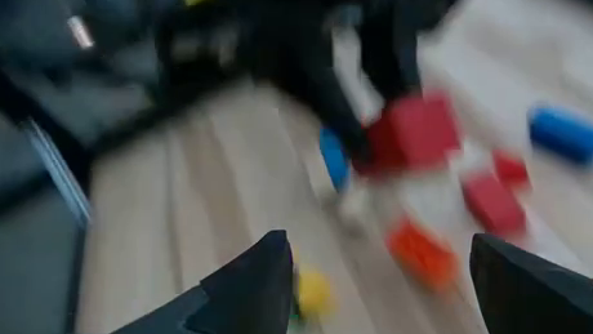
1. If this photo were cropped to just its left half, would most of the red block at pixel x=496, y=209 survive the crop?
no
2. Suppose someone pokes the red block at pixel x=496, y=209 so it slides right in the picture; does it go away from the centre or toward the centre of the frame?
away from the centre
